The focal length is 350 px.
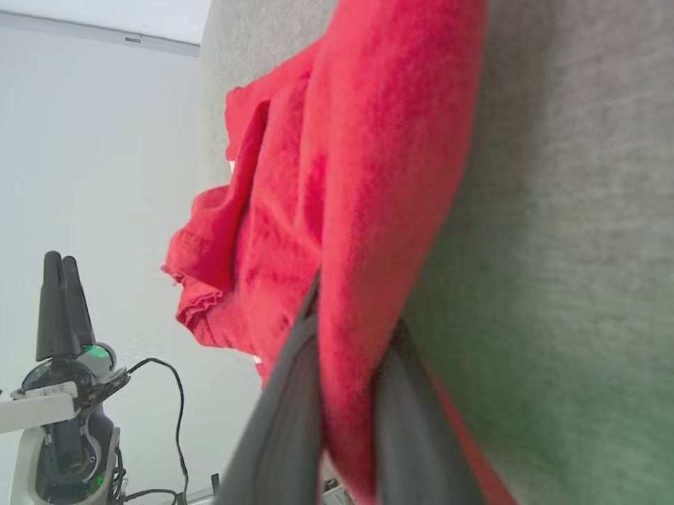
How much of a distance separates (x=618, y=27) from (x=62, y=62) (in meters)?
1.081

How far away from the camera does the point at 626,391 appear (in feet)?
0.230

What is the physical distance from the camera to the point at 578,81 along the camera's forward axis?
68 millimetres

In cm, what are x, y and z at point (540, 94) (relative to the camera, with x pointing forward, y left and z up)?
(7.6, -4.7, 3.6)

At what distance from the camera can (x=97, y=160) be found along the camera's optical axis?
0.820 metres

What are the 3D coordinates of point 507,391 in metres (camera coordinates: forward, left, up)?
(0.096, -0.049, -0.040)

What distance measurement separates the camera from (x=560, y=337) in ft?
0.263

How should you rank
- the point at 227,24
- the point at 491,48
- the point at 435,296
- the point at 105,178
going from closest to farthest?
1. the point at 491,48
2. the point at 435,296
3. the point at 227,24
4. the point at 105,178

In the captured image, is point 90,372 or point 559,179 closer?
point 559,179

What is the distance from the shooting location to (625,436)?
72 mm

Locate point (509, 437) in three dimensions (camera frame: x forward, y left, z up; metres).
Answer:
(0.099, -0.051, -0.055)

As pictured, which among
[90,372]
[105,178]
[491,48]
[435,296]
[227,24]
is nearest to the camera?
[491,48]

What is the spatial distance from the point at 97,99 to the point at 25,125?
16.2 cm

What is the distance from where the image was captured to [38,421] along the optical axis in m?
0.230

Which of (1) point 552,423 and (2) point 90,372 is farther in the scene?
(2) point 90,372

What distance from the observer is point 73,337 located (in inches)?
10.23

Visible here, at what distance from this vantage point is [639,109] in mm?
60

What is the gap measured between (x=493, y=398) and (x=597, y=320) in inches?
1.64

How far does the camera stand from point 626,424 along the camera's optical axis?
0.233ft

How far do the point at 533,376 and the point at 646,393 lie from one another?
0.082 ft

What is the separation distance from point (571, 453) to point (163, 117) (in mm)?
1033

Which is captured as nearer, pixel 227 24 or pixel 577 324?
pixel 577 324

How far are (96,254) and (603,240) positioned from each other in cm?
94.9
